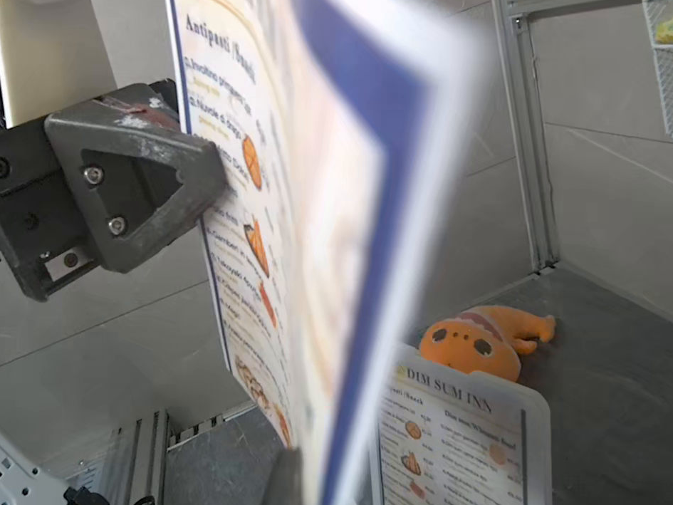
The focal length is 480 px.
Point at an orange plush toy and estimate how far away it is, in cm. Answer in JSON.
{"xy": [471, 342], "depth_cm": 58.5}
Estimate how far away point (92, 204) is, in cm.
19.5
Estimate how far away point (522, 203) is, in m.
0.860
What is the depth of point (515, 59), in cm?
77.9
